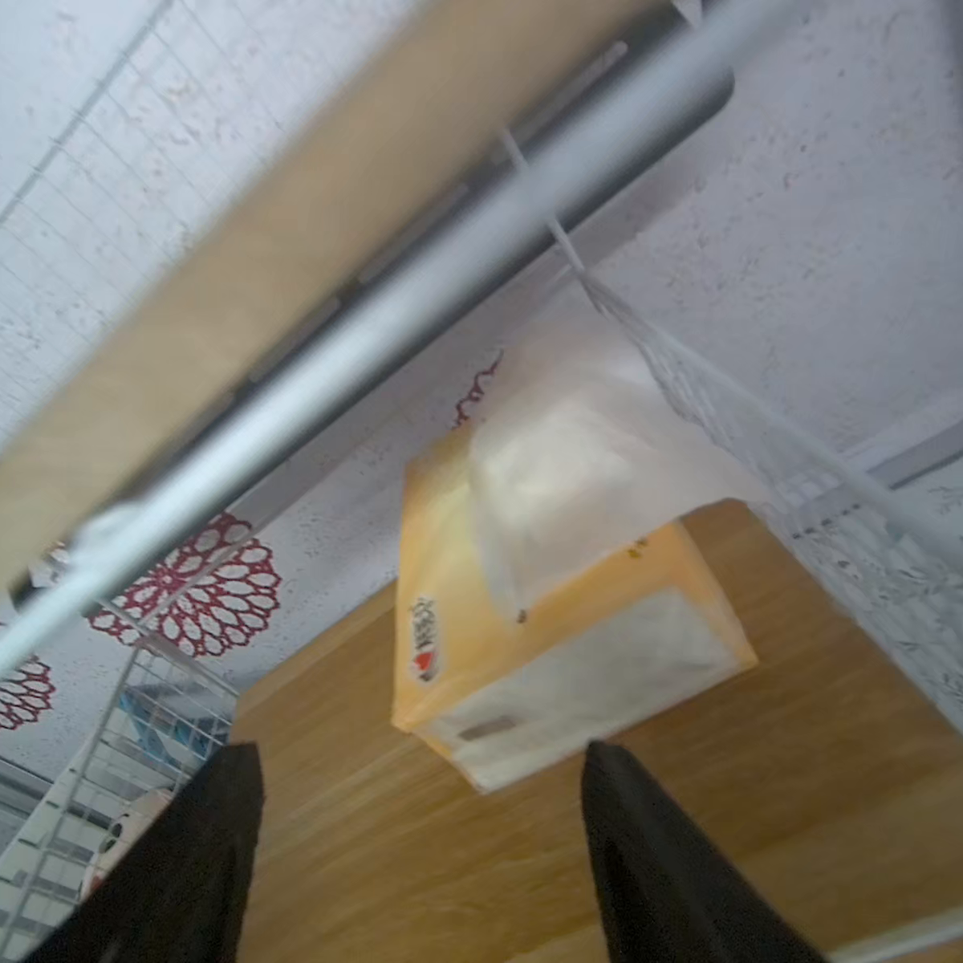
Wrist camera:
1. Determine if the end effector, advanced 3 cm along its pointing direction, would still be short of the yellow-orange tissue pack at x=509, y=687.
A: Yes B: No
A
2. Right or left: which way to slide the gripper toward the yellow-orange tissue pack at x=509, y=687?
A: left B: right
B
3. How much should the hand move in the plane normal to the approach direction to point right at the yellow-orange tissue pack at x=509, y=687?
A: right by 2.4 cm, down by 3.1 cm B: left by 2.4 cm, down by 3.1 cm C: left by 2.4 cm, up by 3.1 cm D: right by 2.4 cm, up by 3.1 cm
A
